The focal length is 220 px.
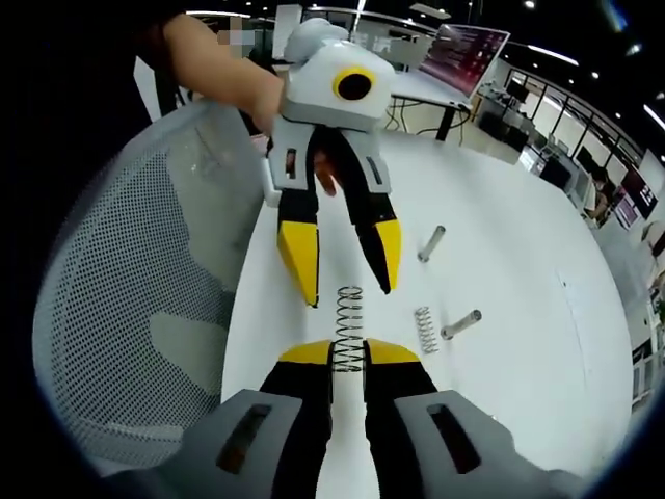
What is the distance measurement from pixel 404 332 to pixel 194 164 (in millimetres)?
305

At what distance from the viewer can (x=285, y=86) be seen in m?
0.118

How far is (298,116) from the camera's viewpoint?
0.443ft

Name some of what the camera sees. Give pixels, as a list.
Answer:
- held spring (349, 324)

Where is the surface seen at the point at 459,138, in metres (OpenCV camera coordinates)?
(1.852, -1.661, 2.799)

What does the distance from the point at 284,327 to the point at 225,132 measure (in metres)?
0.264

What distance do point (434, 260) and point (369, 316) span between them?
126mm

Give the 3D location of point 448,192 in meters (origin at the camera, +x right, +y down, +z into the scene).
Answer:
(0.211, -0.103, 0.390)

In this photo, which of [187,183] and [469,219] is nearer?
[187,183]

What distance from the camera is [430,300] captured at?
0.241 metres

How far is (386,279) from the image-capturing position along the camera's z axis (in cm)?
14.4

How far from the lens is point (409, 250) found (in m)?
0.286

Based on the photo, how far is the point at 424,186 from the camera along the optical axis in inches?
15.33

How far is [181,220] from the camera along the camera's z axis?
19.0cm

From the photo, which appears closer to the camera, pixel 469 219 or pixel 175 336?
pixel 175 336

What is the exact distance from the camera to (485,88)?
3.372 meters

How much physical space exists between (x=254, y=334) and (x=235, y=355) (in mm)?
30

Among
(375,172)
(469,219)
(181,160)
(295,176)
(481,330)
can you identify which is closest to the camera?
(295,176)
